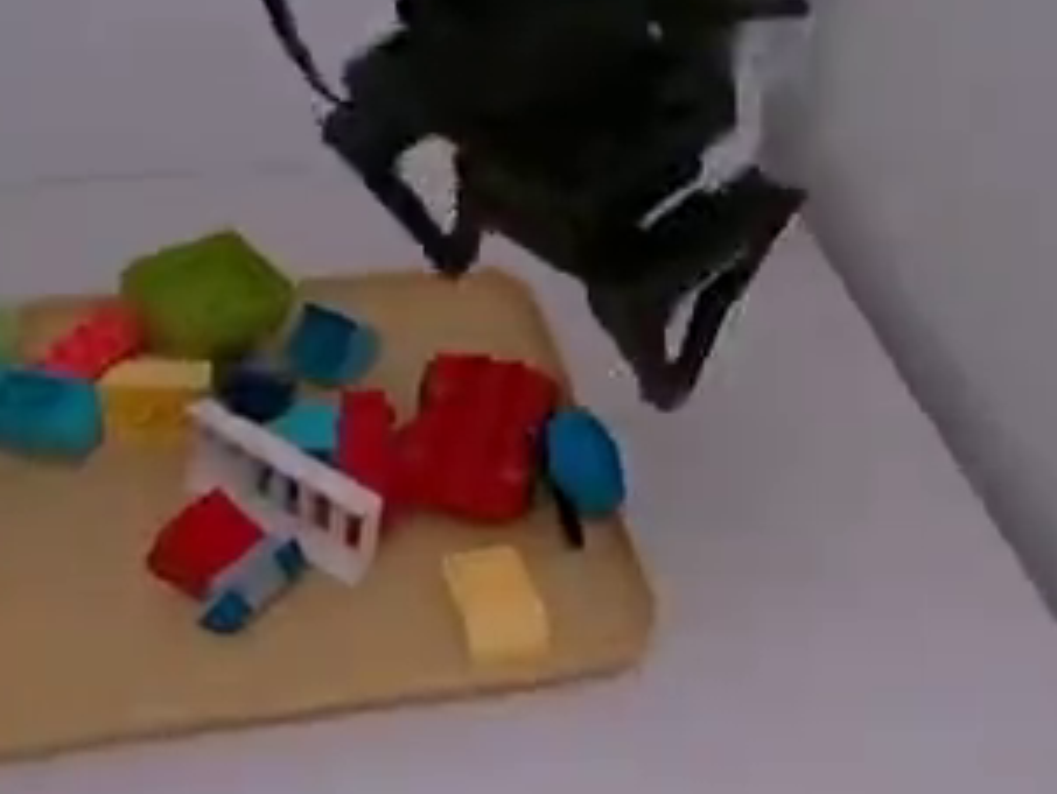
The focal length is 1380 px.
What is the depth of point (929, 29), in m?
0.688
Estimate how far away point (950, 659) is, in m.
0.551
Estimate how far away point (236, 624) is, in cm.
53.3
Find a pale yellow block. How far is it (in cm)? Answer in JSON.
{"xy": [148, 390], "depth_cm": 60.9}
